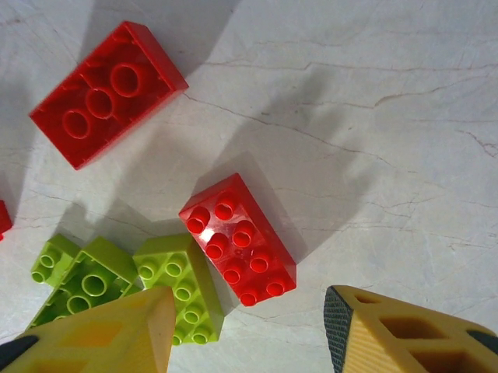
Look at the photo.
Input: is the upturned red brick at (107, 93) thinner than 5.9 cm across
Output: Yes
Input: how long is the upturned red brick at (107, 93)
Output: 6.7 cm
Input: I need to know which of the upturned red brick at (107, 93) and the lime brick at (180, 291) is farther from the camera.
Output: The lime brick
